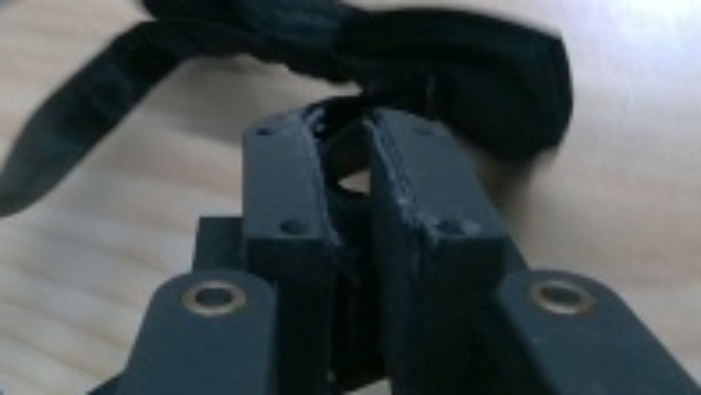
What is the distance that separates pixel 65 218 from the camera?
6.50 inches

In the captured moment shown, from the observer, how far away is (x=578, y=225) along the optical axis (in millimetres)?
156

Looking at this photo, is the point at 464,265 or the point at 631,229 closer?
the point at 464,265

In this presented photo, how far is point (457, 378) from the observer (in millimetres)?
82

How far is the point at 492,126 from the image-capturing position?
15.5 centimetres

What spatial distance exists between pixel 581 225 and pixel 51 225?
11.0 cm

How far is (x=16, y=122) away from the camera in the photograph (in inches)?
7.17

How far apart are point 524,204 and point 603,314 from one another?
8.6cm

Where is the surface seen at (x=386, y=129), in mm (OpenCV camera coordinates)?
(5, -9, 104)

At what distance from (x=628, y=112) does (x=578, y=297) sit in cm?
10.5

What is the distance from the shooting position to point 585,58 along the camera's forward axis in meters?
0.180

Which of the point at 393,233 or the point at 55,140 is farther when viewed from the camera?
the point at 55,140

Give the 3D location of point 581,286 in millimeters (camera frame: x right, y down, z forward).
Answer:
(22, 8, 79)

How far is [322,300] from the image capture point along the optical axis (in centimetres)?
8.2

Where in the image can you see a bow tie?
[364,62]

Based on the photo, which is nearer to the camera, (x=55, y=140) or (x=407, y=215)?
(x=407, y=215)

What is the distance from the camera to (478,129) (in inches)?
6.19

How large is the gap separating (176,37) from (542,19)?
8.7cm
